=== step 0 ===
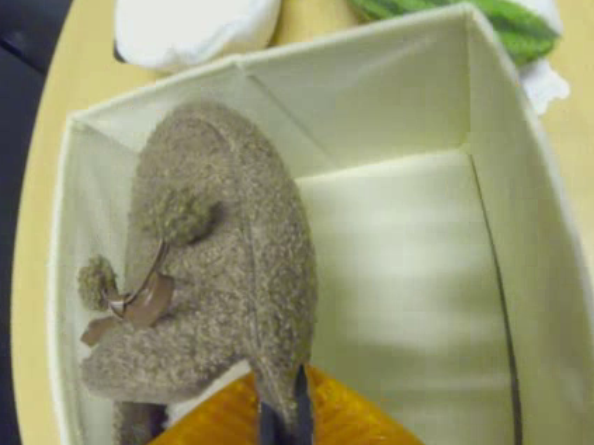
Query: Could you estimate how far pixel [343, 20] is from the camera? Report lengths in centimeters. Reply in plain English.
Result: About 36.2 cm.
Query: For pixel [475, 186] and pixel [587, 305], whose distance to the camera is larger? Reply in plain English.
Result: Pixel [475, 186] sits farther back.
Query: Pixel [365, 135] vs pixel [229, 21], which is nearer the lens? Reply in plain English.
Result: It looks like pixel [365, 135] is nearer.
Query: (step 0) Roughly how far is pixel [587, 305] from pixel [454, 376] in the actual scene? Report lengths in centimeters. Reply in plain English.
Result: Best guess: 16.3 cm.
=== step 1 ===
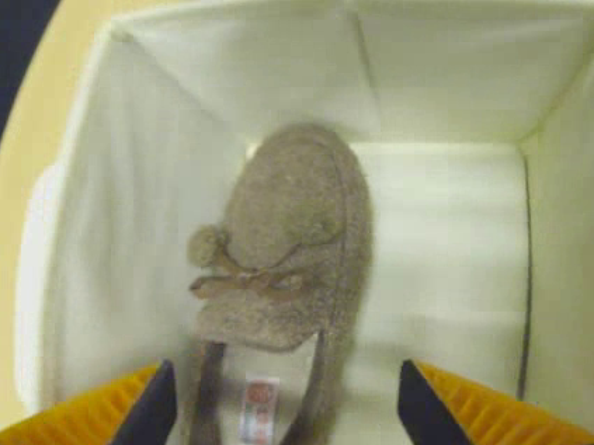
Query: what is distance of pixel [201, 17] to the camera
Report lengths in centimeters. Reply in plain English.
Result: 14.4 cm, roughly.
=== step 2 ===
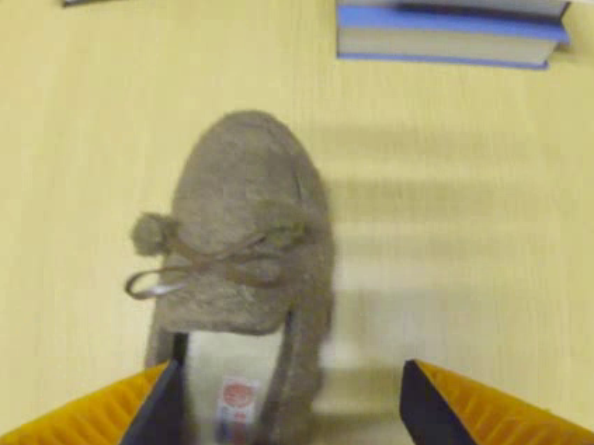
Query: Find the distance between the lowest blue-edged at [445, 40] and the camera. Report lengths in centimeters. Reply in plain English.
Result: The depth is 27.1 cm.
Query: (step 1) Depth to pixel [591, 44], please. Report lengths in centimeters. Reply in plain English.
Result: 12.7 cm.
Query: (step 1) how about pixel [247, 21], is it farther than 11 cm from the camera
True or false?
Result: True.
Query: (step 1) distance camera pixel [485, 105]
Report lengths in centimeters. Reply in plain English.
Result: It's about 20.1 cm away.
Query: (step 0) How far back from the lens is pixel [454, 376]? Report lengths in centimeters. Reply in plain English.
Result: 25.2 cm from the camera.
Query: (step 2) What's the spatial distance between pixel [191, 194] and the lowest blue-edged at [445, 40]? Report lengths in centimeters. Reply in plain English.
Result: Around 20.5 cm, point to point.
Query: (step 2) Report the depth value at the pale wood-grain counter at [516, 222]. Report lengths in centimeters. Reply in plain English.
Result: Its depth is about 25.3 cm.
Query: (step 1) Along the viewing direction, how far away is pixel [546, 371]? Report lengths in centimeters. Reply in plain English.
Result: Maybe 19.5 cm.
